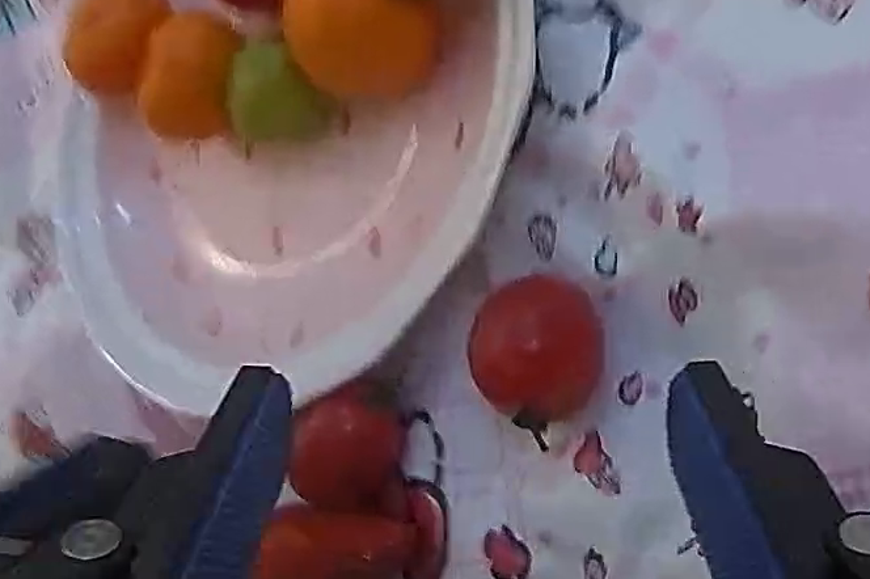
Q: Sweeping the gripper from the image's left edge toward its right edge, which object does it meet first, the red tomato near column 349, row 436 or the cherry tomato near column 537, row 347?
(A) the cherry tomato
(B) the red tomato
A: B
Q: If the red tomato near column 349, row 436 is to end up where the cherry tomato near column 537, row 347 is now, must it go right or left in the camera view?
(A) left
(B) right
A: B
